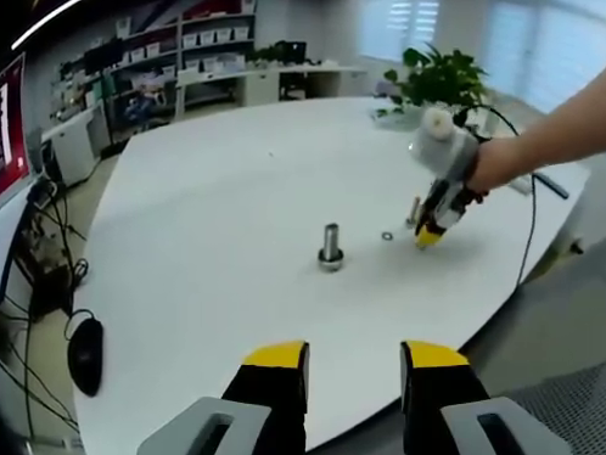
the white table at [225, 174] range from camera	584 mm
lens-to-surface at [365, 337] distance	277 mm
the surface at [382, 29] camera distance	2825 mm
